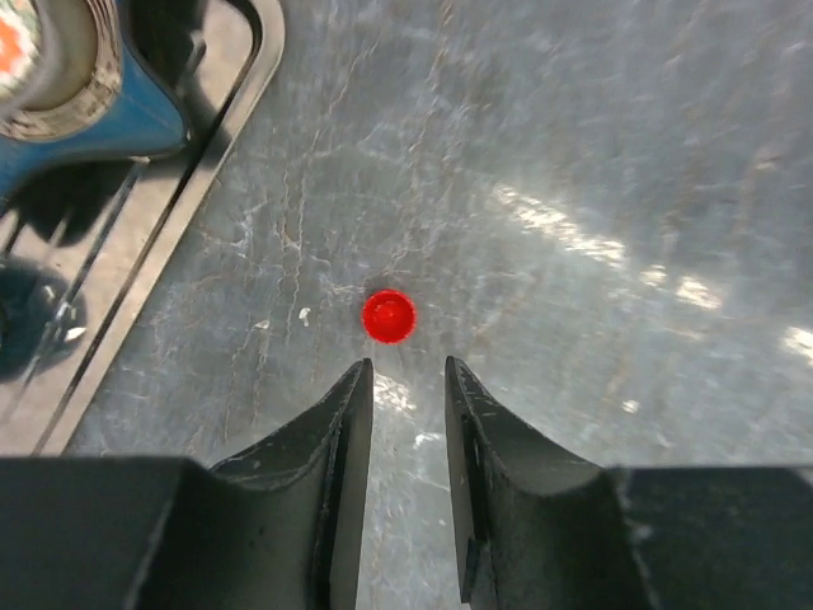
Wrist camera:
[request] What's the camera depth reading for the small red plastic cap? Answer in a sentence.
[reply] The depth of the small red plastic cap is 11.3 inches.
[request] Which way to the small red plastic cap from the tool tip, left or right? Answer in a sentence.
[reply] Relative to the end effector, the small red plastic cap falls on the left.
